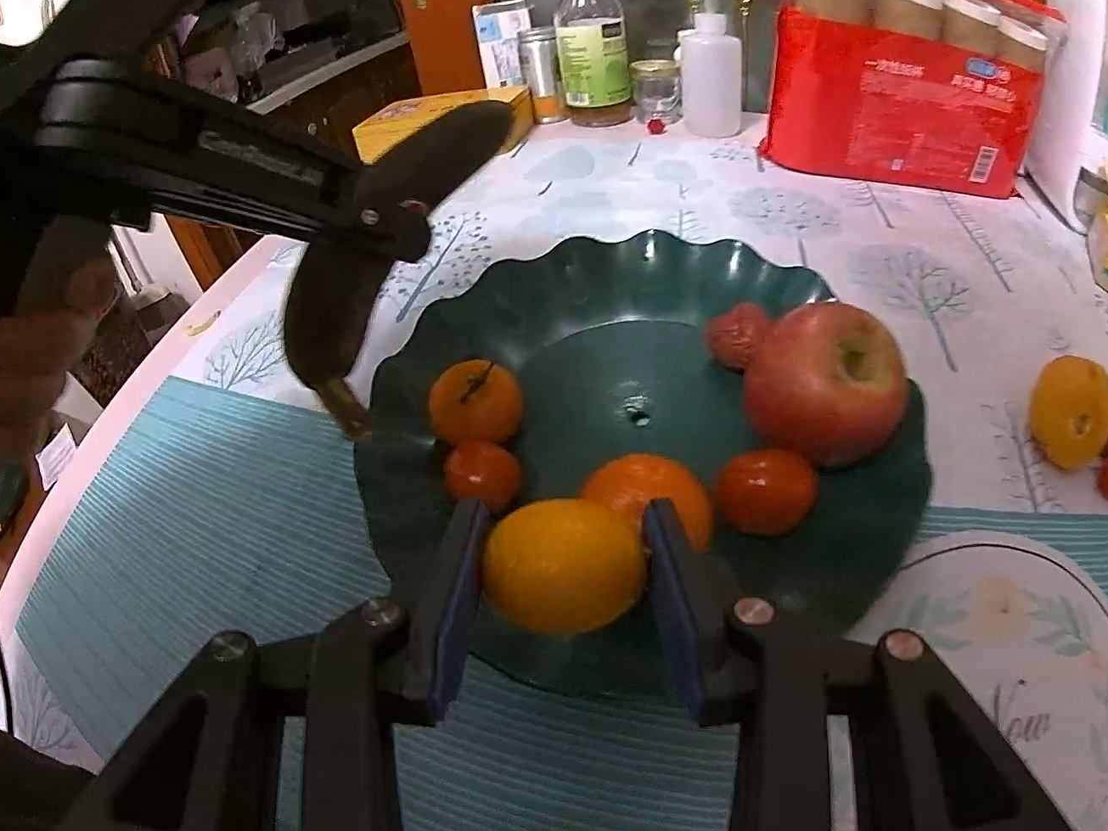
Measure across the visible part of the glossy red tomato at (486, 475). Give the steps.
Actual size ≈ 3.0 cm
Endpoints: (445, 461), (518, 486)
Apparent size = √((518 − 445)² + (486 − 461)²) = 77 px
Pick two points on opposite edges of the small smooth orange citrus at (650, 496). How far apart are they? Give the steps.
Actual size ≈ 4.2 cm
Endpoints: (586, 481), (713, 512)
Apparent size = √((713 − 586)² + (512 − 481)²) = 131 px
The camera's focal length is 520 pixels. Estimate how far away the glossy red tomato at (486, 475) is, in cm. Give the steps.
Depth = focal length × actual size ÷ apparent size = 520 × 3.0 ÷ 77 = 20.3 cm
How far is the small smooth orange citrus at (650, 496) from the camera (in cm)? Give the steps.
Depth = focal length × actual size ÷ apparent size = 520 × 4.2 ÷ 131 = 16.7 cm
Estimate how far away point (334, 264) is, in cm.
16.3
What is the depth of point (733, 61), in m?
0.42
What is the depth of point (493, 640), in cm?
14.5
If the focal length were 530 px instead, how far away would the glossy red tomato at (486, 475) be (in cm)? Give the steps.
Depth = focal length × actual size ÷ apparent size = 530 × 3.0 ÷ 77 = 20.6 cm
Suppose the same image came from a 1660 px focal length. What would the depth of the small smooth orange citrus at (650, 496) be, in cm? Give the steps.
Depth = focal length × actual size ÷ apparent size = 1660 × 4.2 ÷ 131 = 53.2 cm
